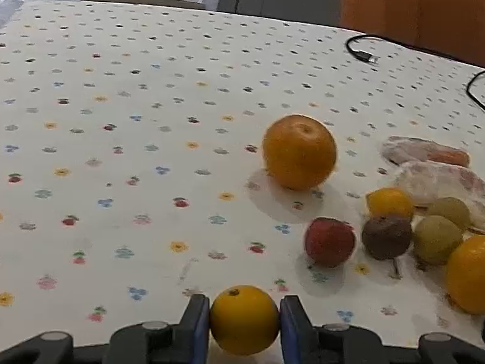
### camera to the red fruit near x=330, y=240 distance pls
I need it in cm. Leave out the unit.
20.7

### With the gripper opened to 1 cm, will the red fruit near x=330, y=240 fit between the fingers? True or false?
False.

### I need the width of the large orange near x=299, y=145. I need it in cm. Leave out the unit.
4.2

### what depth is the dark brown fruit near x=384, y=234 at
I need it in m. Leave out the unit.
0.221

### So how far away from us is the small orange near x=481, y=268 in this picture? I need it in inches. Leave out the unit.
7.7

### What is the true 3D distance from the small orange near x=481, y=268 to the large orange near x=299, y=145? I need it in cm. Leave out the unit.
11.3

